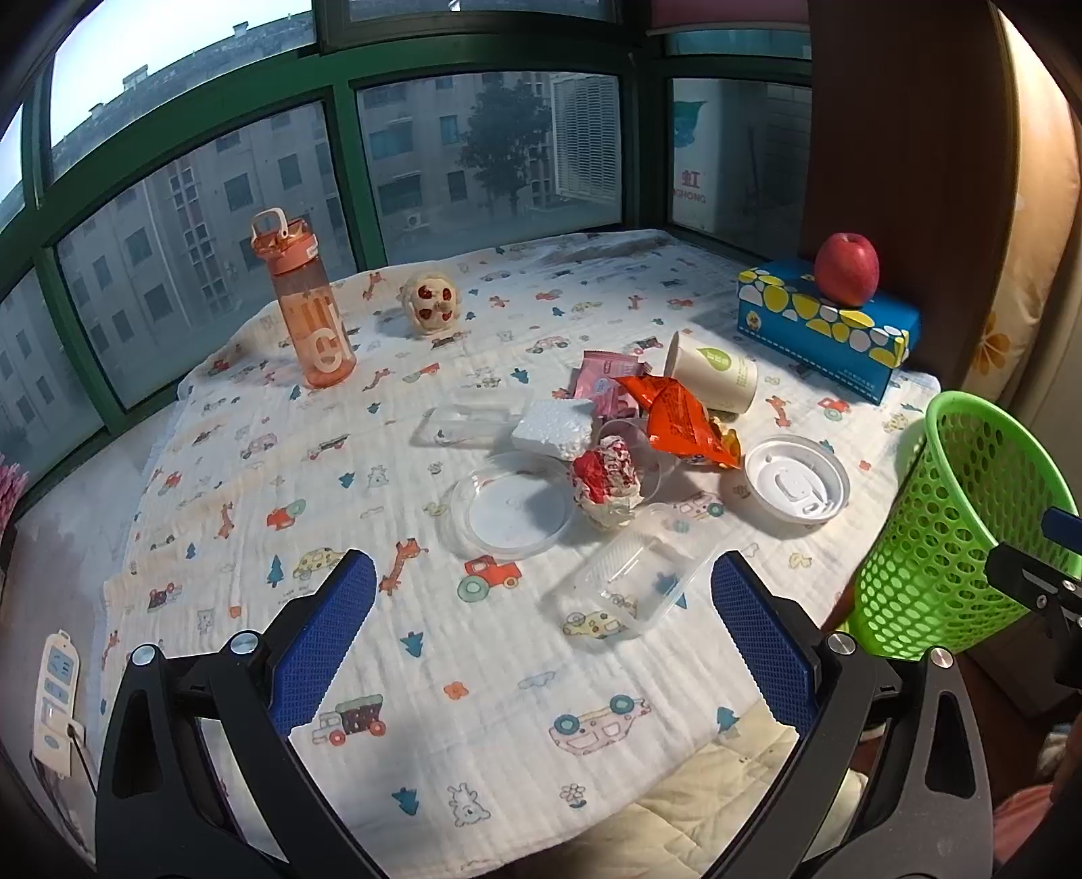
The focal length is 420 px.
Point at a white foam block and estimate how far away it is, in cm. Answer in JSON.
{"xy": [558, 429], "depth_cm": 33.5}
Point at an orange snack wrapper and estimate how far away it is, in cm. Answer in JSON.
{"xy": [677, 429], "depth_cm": 27.8}
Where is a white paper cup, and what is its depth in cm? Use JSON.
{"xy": [719, 376], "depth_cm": 34.6}
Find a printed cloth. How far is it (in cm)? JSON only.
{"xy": [441, 746], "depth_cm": 18.5}
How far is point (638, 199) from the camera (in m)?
0.83
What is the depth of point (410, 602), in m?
0.26
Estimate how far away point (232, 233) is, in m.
0.49
